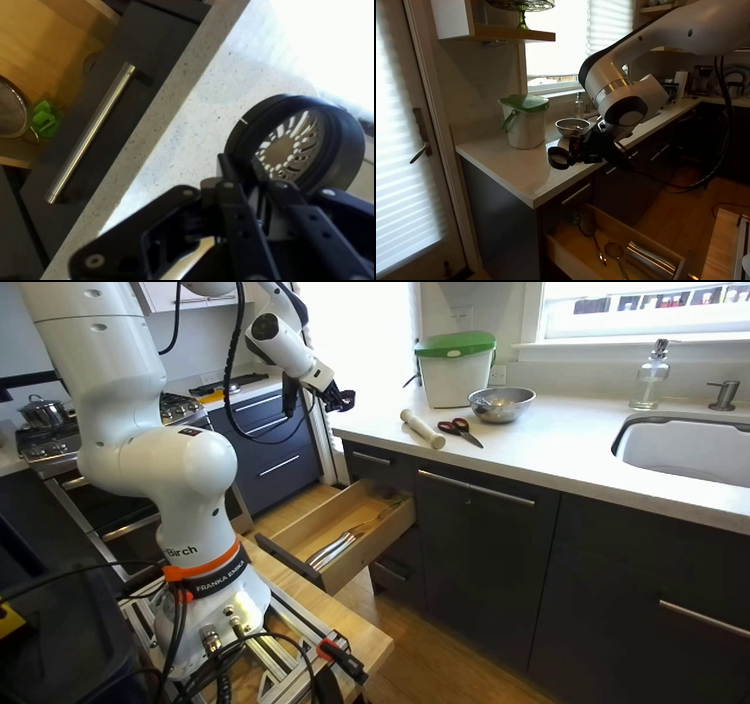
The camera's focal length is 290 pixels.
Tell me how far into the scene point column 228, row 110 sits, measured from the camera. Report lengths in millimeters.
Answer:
301
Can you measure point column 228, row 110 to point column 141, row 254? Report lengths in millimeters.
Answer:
231
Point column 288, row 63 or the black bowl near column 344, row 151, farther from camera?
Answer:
point column 288, row 63
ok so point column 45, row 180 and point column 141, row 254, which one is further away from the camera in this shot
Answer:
point column 45, row 180
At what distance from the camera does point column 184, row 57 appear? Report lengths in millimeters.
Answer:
267
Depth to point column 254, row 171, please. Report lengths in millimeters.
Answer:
146
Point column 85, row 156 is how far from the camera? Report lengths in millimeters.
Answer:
311
